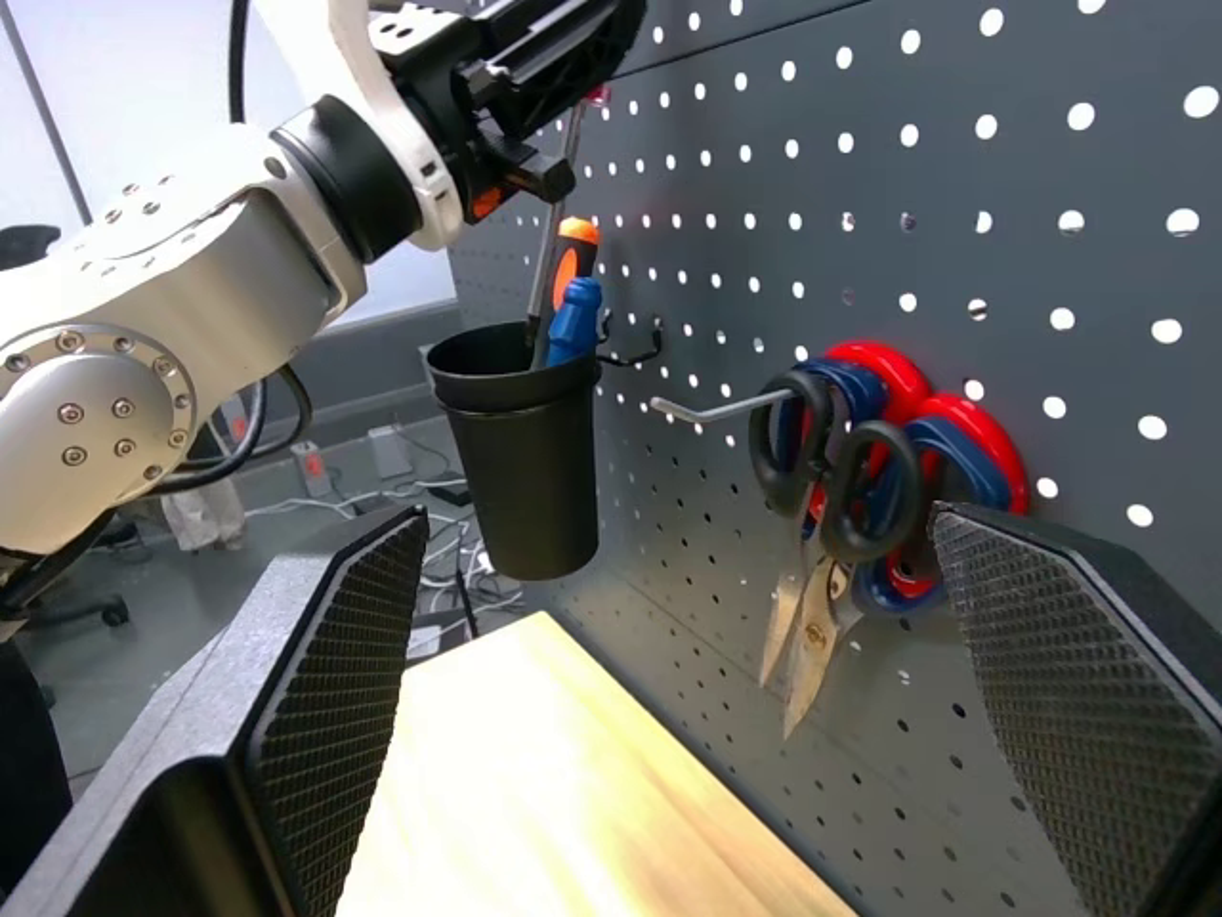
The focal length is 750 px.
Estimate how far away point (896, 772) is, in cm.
29.4
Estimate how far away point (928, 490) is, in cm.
21.8
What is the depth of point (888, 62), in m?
0.200
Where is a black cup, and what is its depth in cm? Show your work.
Position in the image: (520, 421)
Edge pixels: (467, 469), (590, 429)
Size in pixels = √((590 - 467)² + (469 - 429)²) = 129 px
Actual size ≈ 6.0 cm
Depth = focal length · actual size / size in pixels = 750 · 6.0 / 129 = 34.9 cm
